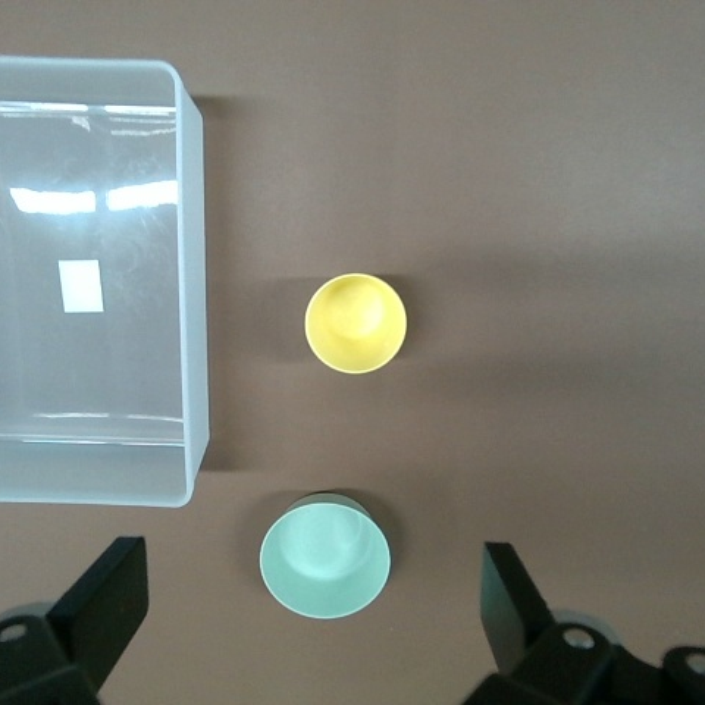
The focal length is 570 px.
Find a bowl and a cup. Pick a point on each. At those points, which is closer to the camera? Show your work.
Bowl: pixel (325, 557), depth ≈ 56.8 cm
Cup: pixel (353, 322), depth ≈ 51.3 cm
Depths: 51.3 < 56.8
Closer to the camera: cup
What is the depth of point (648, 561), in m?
0.57
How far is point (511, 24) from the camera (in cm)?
46.3
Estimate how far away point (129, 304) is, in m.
0.51
